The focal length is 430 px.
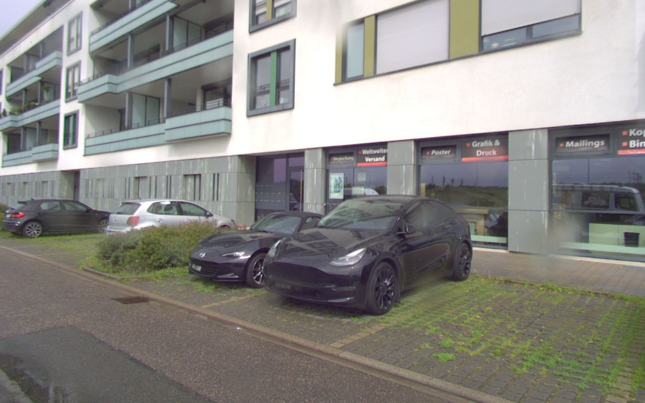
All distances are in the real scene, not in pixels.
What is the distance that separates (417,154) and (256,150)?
7.26 metres

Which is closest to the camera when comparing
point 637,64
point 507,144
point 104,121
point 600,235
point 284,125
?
point 637,64

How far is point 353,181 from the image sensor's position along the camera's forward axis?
1744 centimetres

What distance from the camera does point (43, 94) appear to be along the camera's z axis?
122 ft

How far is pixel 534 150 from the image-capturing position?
10.7 meters

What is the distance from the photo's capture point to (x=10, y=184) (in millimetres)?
42013

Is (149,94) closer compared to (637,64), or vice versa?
(637,64)

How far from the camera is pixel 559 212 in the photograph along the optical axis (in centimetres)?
1066

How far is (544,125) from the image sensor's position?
34.6ft

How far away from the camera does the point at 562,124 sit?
10485mm

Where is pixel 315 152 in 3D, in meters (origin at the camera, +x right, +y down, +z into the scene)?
(-0.25, -1.72, 15.43)

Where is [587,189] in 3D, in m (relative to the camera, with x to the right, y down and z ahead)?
(6.25, -0.28, 10.19)

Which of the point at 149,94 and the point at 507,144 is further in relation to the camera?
the point at 149,94

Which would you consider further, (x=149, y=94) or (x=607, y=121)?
(x=149, y=94)

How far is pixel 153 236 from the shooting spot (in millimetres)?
8777

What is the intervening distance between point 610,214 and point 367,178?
7120 mm

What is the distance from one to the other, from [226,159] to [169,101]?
6.60m

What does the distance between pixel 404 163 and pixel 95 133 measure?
2561 centimetres

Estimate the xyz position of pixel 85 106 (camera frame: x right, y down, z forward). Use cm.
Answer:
(-1671, -648, 2960)

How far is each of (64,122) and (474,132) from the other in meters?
31.3

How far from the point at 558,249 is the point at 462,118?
4052mm

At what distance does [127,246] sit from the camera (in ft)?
28.6

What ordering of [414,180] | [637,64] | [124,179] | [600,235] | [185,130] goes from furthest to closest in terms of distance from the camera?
[124,179] → [185,130] → [414,180] → [600,235] → [637,64]
